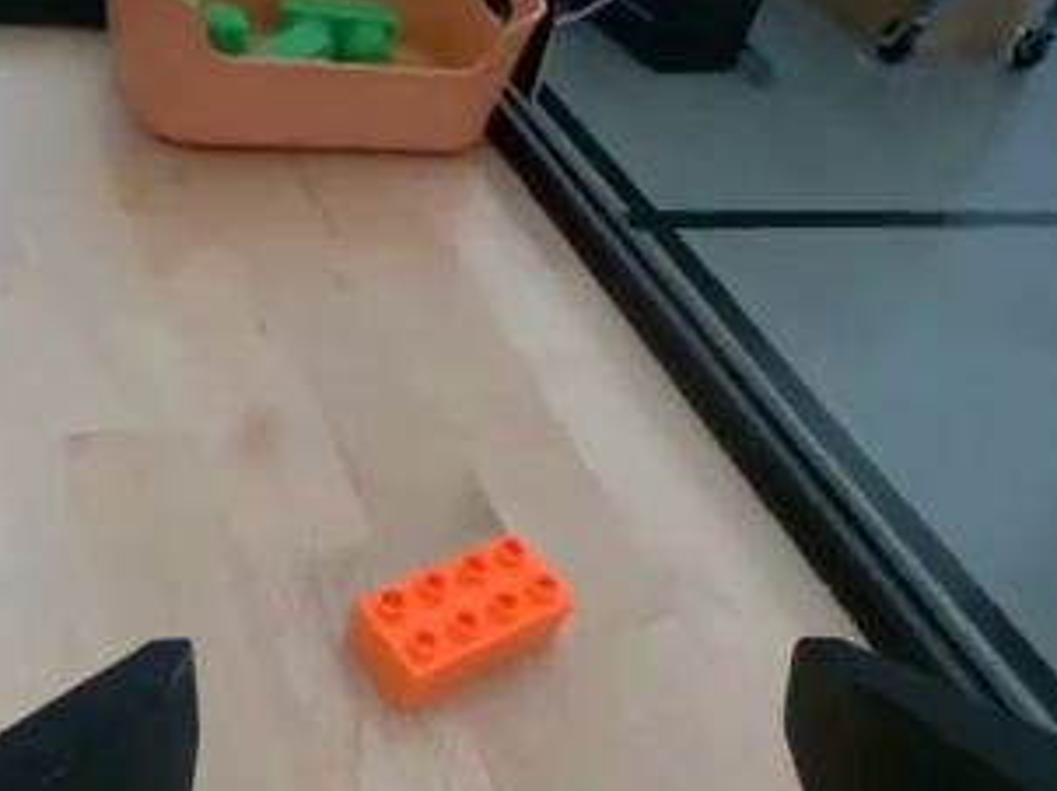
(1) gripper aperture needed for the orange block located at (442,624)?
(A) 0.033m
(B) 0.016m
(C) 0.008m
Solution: (A) 0.033m
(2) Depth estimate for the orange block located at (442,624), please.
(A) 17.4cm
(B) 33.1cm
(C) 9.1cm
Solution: (B) 33.1cm
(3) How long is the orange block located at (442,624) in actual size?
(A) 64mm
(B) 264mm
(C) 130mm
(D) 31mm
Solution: (A) 64mm
